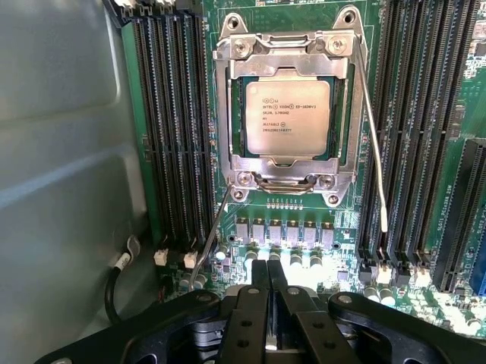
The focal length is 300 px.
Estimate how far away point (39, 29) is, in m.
0.12
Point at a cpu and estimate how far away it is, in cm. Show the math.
Pixel: (287, 109)
Opposite edges: (244, 118), (329, 118)
Size in pixels = 329 - 244 = 85 px
Real size ≈ 4.4 cm
Depth = focal length * real size / size in pixels = 300 * 4.4 / 85 = 15.5 cm
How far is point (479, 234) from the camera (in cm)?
16.8
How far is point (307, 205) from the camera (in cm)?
18.0
